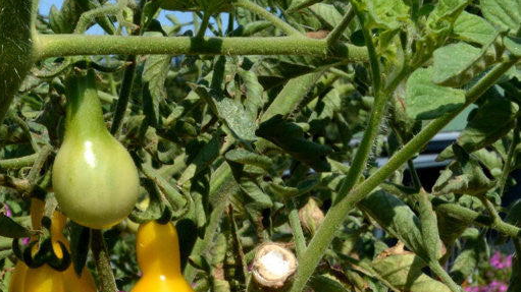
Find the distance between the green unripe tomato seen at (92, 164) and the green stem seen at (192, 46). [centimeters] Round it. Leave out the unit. 5
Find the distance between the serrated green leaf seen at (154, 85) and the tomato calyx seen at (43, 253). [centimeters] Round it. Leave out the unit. 6
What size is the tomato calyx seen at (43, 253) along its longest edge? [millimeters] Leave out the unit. 19
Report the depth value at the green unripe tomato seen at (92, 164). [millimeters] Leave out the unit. 329
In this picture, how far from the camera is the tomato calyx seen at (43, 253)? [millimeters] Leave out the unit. 367
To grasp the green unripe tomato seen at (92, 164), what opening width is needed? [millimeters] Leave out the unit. 23
